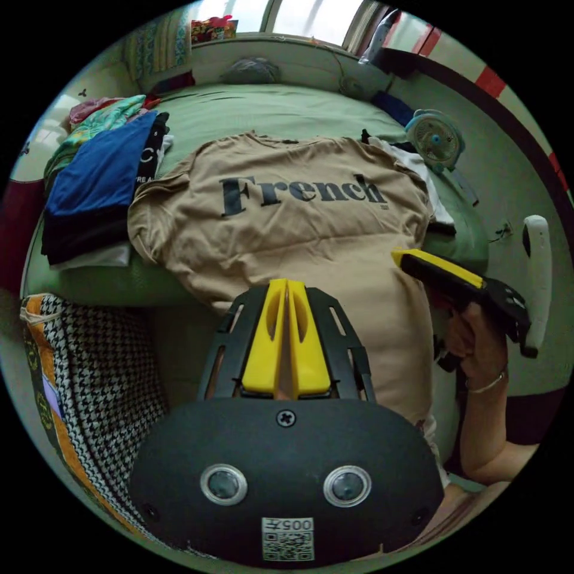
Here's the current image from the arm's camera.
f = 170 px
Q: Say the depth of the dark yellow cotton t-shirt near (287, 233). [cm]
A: Depth: 29.0 cm.
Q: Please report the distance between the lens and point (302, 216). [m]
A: Maybe 0.297 m.
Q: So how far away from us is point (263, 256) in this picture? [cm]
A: Maybe 28.7 cm.
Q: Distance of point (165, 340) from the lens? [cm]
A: It's 60.4 cm away.
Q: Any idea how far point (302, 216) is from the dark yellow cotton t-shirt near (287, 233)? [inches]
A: Close to 1.9 in.
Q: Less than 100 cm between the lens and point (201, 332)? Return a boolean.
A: True
